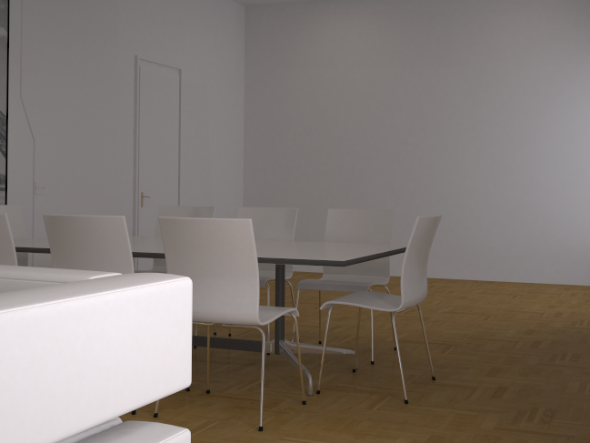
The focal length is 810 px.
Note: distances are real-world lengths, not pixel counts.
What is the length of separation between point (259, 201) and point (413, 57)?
2.75 m

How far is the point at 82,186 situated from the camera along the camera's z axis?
24.8 feet

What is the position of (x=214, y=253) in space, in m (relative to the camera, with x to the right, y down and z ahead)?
(-0.36, 0.14, 3.62)

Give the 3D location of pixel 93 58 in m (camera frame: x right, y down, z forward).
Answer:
(-1.90, -1.53, 7.63)

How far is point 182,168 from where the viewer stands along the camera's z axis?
9398 mm

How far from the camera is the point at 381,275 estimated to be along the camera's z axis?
5349mm

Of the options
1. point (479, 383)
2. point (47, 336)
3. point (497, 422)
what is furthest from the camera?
point (479, 383)

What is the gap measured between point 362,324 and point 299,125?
14.9ft

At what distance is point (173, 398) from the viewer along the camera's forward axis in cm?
413

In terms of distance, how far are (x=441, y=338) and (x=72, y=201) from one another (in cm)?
364

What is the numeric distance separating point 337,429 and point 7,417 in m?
2.38

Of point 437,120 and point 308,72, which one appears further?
point 308,72

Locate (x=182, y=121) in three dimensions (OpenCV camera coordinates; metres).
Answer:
(-1.30, -1.16, 9.37)

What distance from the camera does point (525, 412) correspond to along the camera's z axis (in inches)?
151

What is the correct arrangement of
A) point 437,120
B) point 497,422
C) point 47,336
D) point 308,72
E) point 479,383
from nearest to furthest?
point 47,336, point 497,422, point 479,383, point 437,120, point 308,72

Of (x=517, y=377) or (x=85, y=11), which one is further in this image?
(x=85, y=11)

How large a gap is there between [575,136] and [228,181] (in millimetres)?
4309

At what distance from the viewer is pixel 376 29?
32.6 ft

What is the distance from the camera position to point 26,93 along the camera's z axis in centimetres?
686

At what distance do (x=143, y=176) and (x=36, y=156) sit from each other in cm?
176

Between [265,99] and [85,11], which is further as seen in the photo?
[265,99]

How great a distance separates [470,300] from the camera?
25.5 ft

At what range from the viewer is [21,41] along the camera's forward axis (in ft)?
22.3
